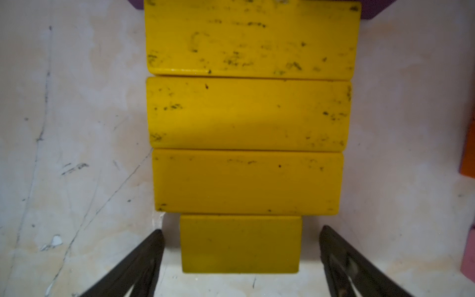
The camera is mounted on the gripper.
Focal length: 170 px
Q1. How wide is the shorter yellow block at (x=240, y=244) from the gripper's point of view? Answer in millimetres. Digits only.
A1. 30

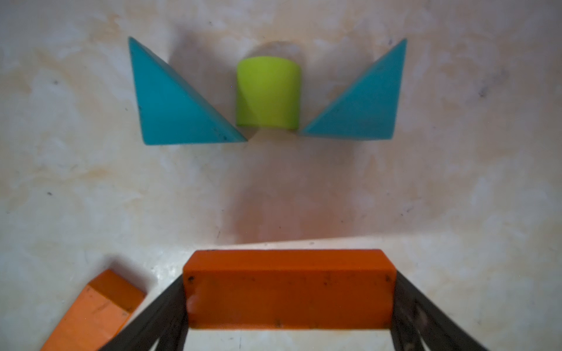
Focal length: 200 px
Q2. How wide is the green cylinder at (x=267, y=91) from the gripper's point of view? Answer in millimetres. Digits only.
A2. 33

